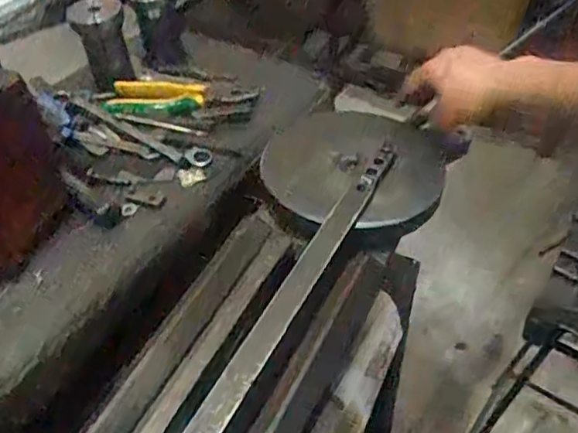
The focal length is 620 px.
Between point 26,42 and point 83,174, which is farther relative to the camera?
point 26,42

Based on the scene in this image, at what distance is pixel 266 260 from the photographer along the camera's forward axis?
0.589 meters

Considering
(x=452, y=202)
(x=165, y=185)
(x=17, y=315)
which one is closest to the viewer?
(x=17, y=315)

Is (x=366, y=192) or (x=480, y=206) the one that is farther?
(x=480, y=206)

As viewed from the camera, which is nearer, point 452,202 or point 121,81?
point 121,81

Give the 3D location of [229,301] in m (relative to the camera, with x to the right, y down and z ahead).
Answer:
(-0.054, 0.076, 0.554)

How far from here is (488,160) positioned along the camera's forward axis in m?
1.450

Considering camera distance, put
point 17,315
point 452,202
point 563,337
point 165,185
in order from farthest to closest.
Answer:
point 452,202 > point 563,337 > point 165,185 > point 17,315

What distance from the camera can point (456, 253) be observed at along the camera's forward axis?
5.478 feet

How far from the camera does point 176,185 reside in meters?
0.678

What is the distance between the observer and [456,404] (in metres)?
1.262

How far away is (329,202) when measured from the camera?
1.946 ft

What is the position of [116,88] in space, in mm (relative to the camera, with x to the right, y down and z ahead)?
(-220, -163, 785)

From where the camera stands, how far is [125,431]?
0.475 m

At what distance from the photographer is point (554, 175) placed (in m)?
1.485

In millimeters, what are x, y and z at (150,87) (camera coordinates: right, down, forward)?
(-179, -166, 795)

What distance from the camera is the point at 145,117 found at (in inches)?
29.63

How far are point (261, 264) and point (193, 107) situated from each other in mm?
275

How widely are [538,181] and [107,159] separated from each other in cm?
113.9

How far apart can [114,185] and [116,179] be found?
13 millimetres

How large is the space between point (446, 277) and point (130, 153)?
1203 mm

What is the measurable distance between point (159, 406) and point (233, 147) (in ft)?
1.093

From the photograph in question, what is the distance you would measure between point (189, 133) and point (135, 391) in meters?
0.345
